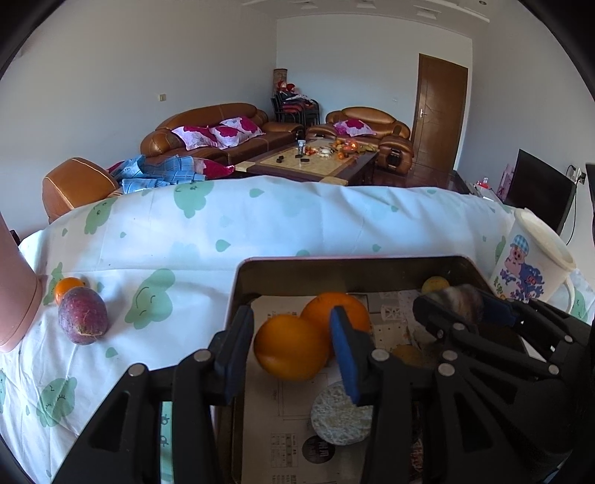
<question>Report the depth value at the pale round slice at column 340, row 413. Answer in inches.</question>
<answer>Depth: 3.5 inches.</answer>
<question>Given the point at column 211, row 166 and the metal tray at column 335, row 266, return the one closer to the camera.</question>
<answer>The metal tray at column 335, row 266, it seems.</answer>
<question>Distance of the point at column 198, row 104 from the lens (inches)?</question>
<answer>92.6 inches.</answer>
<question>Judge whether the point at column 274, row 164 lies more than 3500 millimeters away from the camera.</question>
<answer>No</answer>
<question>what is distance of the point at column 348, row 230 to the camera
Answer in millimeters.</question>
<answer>Somewhere near 206 millimeters.</answer>
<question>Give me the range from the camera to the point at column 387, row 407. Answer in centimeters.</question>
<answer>The camera is 5.0 centimeters from the point at column 387, row 407.</answer>
